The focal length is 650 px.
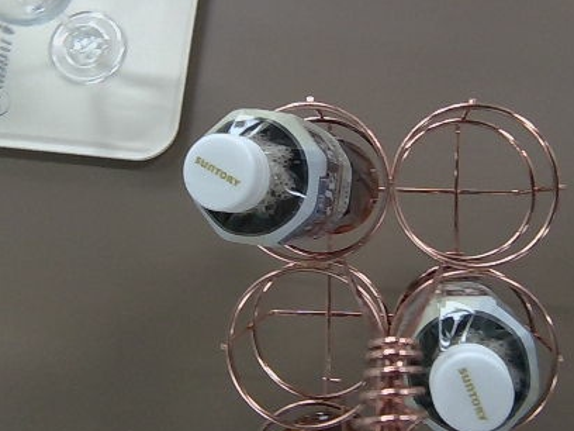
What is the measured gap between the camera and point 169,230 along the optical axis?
58.6 centimetres

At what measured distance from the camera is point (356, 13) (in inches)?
23.85

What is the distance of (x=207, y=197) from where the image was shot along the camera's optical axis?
291mm

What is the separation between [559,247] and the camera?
56.3cm

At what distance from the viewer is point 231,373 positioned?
22.05 inches

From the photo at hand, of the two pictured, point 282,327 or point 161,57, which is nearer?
point 282,327

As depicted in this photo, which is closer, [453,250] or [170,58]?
[453,250]

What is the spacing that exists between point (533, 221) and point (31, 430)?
464 mm

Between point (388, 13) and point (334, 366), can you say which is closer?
point (334, 366)

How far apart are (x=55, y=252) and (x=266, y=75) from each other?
24.3 cm

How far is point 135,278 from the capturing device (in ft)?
1.908

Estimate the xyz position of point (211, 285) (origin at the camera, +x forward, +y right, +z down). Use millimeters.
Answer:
(577, -65, 60)

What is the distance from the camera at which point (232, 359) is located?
56.4 cm

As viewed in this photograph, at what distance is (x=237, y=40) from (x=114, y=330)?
28.1cm

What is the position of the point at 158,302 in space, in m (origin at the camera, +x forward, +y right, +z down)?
(0.578, -0.110, 0.074)

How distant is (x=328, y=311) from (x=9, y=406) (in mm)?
278

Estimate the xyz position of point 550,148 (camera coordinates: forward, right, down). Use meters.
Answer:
(0.575, 0.239, -0.060)

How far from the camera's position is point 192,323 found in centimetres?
57.3

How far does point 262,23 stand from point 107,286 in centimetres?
27.6

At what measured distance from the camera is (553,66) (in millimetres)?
587

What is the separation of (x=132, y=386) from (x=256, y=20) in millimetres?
344
